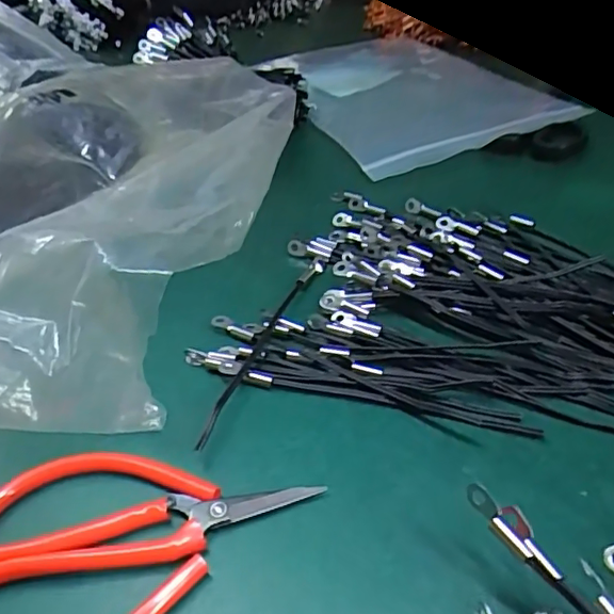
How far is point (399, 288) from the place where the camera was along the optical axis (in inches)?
10.61

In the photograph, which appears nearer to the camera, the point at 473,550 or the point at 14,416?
the point at 473,550

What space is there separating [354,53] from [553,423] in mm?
400

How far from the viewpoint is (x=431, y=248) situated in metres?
0.29

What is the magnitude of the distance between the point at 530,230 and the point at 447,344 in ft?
0.32

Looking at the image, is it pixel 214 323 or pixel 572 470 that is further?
pixel 214 323

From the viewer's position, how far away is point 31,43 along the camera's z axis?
1.787 feet

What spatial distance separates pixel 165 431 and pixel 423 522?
0.10 metres

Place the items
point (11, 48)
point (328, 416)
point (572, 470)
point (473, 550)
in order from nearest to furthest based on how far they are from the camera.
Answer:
1. point (473, 550)
2. point (572, 470)
3. point (328, 416)
4. point (11, 48)

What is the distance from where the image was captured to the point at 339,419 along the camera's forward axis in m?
0.23

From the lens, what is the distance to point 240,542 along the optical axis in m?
0.20

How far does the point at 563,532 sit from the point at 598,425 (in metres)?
0.05

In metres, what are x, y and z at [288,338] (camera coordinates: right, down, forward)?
(-0.008, 0.014, 0.260)

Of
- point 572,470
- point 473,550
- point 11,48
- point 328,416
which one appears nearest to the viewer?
point 473,550

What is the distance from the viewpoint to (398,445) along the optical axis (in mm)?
218

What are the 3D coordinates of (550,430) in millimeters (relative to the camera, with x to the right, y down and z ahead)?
(88, 44, 216)

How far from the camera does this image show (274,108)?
14.46 inches

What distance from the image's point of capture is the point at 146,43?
0.45m

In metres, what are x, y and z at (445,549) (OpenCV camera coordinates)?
(0.043, 0.075, 0.185)

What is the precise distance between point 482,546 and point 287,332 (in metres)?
0.12

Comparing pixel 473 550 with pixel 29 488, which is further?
pixel 29 488

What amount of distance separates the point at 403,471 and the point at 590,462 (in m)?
0.06

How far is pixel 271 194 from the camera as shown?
35.1 cm
